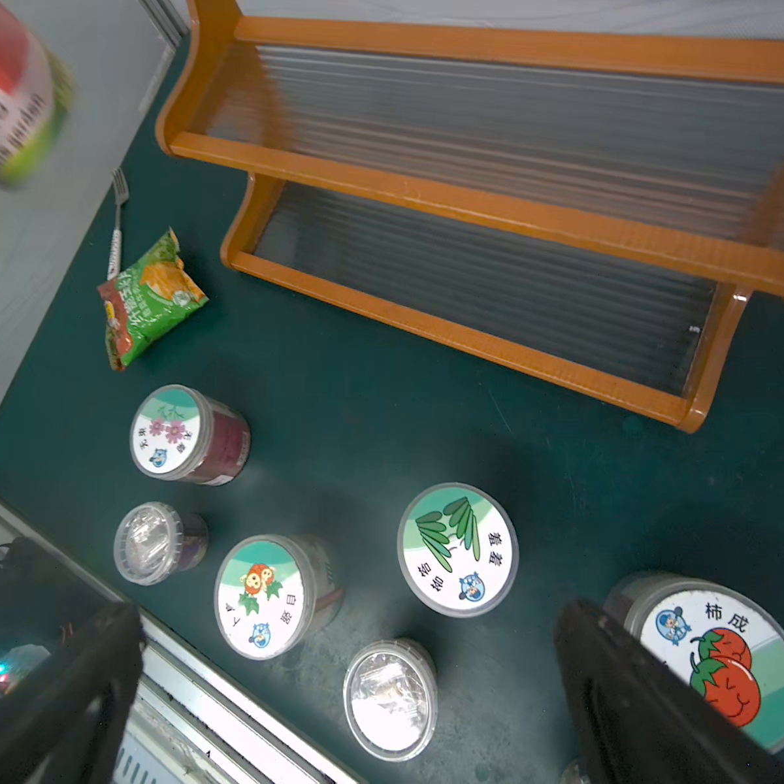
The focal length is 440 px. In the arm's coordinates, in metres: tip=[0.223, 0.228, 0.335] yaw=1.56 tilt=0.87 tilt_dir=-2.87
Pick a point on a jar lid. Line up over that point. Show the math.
Jar lid: pixel (455, 532)
Spot straight below the gripper: (451, 582)
Gap right in the image ≈ 0.006 m
Gap up in the image ≈ 0.032 m
Image right, in the arm's axes = (cos(yaw), sin(yaw)) = (cos(1.56), sin(1.56)) = (0.011, 1.000)
Image up, in the arm's axes = (-sin(yaw), cos(yaw)) = (-1.000, 0.011)
Move = gap right × image right + gap up × image up = 0.006 × (0.011, 1.000) + 0.032 × (-1.000, 0.011) = (-0.032, 0.006) m
New position = tip + move = (0.223, 0.228) + (-0.032, 0.006) = (0.191, 0.234) m
Distance to move = √((-0.032)² + 0.006²) = 0.033 m
Already lined up (within 0.02 m)? 0.033 ≥ 0.02, so no
